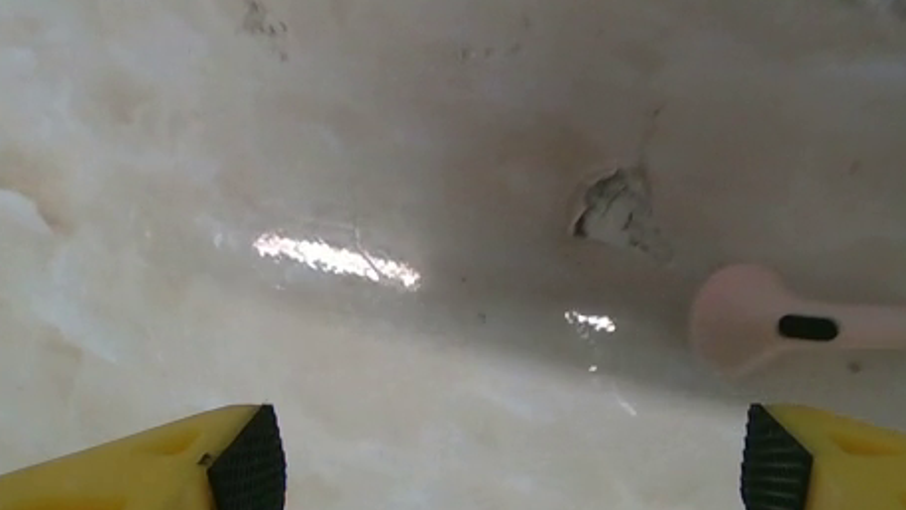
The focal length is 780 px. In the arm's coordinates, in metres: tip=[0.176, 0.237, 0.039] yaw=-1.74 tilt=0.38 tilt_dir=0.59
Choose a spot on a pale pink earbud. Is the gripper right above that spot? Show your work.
Pale pink earbud: at (744, 314)
Where the gripper would land: (565, 340)
Gap right in the image ~ 0.027 m
Gap up in the image ~ 0.007 m
Image right, in the arm's axes = (cos(yaw), sin(yaw)) = (cos(-1.74), sin(-1.74)) = (-0.168, -0.986)
Image up, in the arm's axes = (-sin(yaw), cos(yaw)) = (0.986, -0.168)
Move = gap right * image right + gap up * image up = 0.027 * (-0.168, -0.986) + 0.007 * (0.986, -0.168) = (0.002, -0.028) m
New position = tip + move = (0.176, 0.237) + (0.002, -0.028) = (0.178, 0.209) m
Length of the move = sqrt(0.002**2 + (-0.028)**2) = 0.028 m
Lined up (within 0.02 m)? 0.028 >= 0.02, so no
